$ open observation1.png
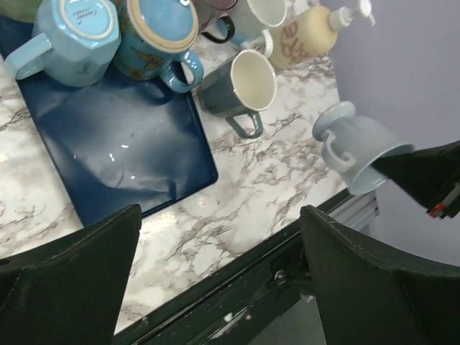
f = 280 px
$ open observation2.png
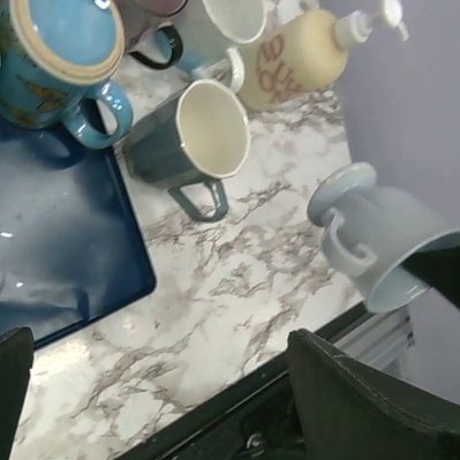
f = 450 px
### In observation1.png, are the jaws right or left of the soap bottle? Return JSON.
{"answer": "left"}

